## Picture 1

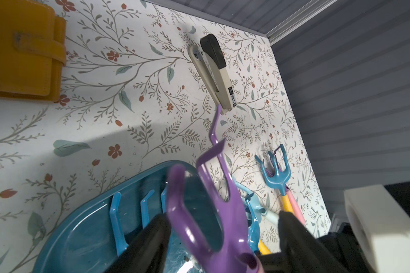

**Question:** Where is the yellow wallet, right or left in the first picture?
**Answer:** left

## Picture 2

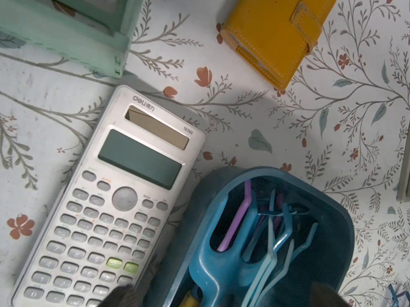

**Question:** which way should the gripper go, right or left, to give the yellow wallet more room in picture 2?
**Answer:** left

